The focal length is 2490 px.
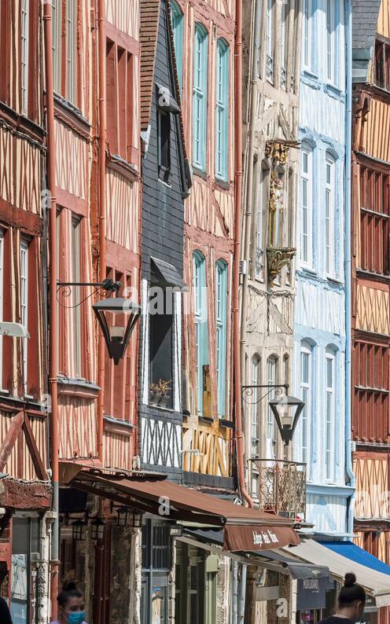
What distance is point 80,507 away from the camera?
26.2m

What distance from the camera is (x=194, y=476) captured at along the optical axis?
33043 millimetres

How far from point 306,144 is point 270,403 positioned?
18.9 feet

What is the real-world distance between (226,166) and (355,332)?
32.4 ft

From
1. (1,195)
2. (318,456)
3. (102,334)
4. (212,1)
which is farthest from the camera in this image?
(318,456)

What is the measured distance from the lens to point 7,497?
23.3 metres

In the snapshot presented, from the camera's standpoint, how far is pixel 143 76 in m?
30.3

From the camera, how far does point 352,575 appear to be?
19277 mm

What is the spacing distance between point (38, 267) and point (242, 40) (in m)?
11.8

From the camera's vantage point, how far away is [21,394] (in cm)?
2424

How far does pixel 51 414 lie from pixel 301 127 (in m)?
16.4

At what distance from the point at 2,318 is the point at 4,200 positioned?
114 cm

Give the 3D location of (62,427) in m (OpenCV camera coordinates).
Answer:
(-1.38, 1.21, 25.85)

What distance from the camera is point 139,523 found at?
28.9 m

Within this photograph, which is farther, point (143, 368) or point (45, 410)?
point (143, 368)

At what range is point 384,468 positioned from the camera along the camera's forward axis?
1818 inches

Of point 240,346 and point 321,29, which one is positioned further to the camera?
point 321,29

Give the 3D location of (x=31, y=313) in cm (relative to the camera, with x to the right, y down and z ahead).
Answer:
(-163, 1, 2486)

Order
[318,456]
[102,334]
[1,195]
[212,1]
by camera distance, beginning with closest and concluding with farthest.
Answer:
[1,195] → [102,334] → [212,1] → [318,456]

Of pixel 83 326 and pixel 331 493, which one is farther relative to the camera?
pixel 331 493

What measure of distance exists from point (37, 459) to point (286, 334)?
15.0 meters

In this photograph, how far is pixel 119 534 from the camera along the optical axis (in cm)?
2881

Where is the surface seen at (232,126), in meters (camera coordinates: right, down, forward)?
(0.53, -2.64, 35.29)
